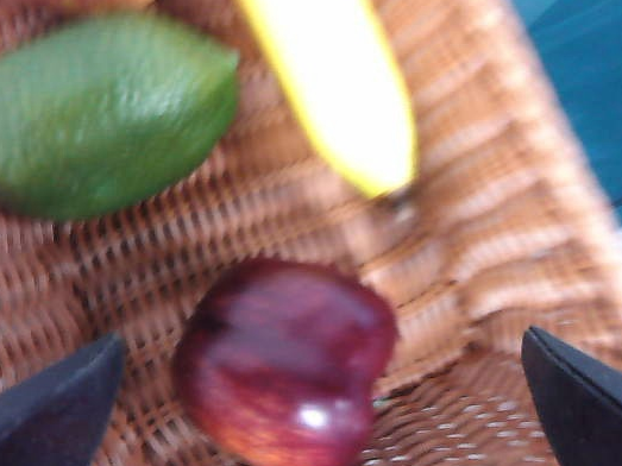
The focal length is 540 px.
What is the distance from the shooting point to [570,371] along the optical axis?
100 millimetres

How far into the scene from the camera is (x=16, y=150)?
154mm

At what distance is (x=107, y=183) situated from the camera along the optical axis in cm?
16.4

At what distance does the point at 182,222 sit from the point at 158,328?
0.129 ft

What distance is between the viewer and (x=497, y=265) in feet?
0.633

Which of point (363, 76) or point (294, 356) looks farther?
point (363, 76)

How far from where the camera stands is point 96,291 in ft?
0.647

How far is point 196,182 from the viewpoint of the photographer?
207 mm

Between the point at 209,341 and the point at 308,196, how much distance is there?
0.256 feet

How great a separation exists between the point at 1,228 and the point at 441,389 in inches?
6.30

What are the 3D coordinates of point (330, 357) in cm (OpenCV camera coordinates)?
(0.5, 3.4, 14.8)

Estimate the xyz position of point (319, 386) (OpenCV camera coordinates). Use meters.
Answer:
(0.002, 0.041, 0.146)

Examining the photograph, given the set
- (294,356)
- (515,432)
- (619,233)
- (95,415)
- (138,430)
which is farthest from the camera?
(619,233)

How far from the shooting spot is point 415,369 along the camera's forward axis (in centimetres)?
20.8

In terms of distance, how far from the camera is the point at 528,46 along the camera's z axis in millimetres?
237

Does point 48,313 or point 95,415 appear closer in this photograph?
point 95,415

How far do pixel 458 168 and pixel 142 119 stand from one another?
108 mm

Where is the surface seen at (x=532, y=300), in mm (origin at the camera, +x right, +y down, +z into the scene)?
(77, 23, 186)

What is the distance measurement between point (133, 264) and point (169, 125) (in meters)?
0.063

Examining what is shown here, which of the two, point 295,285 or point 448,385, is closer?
point 295,285

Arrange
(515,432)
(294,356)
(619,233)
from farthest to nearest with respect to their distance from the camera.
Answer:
(619,233), (515,432), (294,356)

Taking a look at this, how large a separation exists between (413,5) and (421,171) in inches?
2.37

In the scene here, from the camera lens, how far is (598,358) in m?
0.170
